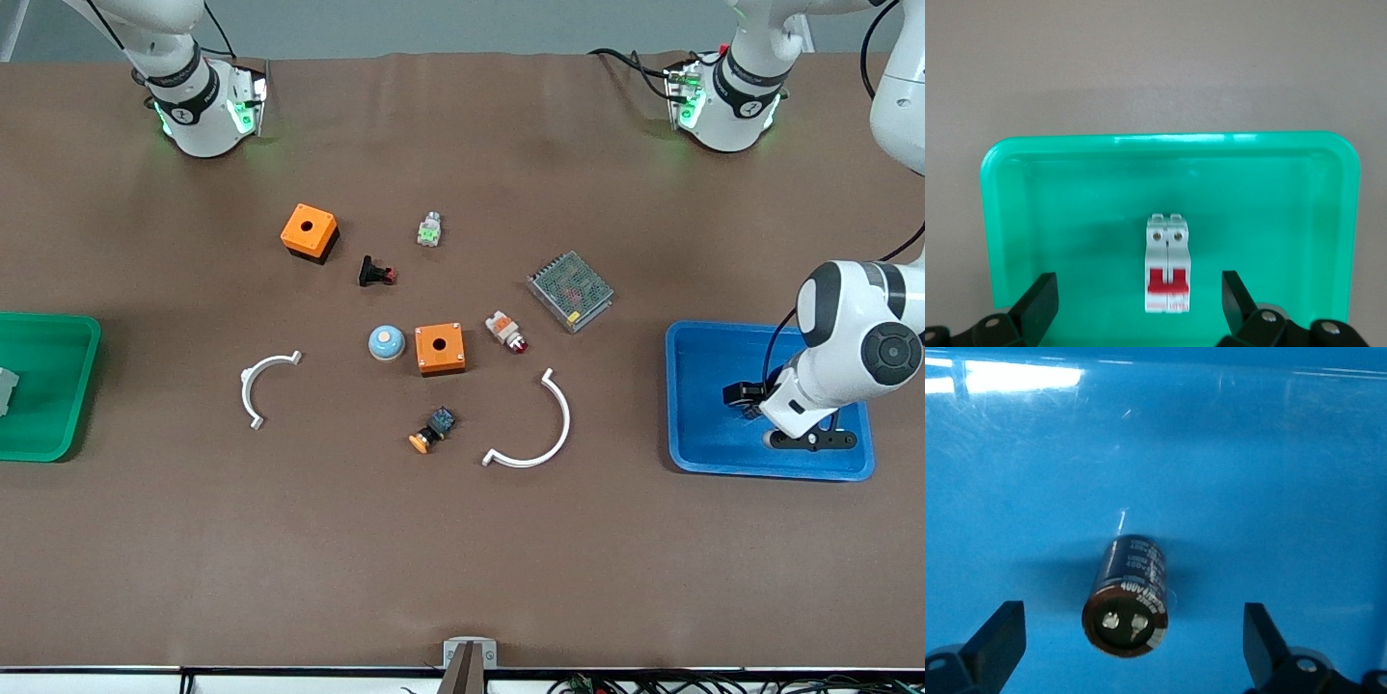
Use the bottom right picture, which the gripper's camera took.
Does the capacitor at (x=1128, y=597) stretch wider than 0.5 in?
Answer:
yes
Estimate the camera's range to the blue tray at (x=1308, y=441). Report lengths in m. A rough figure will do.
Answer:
0.16 m
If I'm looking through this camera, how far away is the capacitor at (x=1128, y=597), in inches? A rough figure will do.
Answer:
5 in
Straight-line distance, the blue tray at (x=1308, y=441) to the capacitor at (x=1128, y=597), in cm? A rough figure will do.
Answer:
10 cm
